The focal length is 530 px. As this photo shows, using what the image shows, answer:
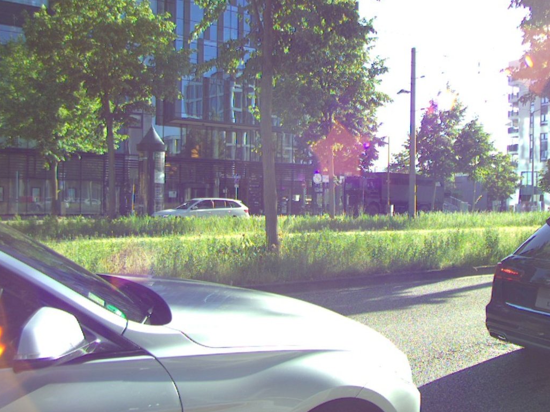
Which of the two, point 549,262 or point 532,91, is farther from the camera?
point 532,91

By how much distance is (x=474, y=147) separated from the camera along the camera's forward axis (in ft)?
92.4

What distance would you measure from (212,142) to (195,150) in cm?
262

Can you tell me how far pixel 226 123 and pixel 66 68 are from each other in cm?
3159

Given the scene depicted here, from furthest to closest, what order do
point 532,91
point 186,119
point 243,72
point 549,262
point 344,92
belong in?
point 186,119, point 344,92, point 532,91, point 243,72, point 549,262

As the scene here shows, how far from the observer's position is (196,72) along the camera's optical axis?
9.04 m

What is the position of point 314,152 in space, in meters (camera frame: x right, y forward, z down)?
(2.71, 36.63, -3.60)

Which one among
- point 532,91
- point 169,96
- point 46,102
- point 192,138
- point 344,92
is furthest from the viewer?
point 192,138

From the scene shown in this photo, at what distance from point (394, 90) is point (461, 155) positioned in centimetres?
500

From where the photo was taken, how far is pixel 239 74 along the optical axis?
8709mm

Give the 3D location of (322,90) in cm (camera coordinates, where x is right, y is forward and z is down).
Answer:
(206, 2285, -485)

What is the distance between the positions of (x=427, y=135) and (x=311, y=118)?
2478 centimetres

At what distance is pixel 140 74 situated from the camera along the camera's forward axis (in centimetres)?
1856

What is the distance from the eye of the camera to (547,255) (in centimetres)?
437

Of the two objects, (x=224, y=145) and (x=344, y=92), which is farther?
(x=224, y=145)

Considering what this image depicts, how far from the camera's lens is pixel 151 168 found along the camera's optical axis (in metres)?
29.1

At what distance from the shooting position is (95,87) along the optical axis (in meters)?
17.8

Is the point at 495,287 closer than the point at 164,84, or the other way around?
the point at 495,287

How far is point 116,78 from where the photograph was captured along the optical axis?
1746cm

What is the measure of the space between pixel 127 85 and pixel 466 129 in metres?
18.1

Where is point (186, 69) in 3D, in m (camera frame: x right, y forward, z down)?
(-1.51, 8.86, -2.23)

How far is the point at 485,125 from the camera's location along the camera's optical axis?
29172 mm

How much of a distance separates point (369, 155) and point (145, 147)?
18.0 m
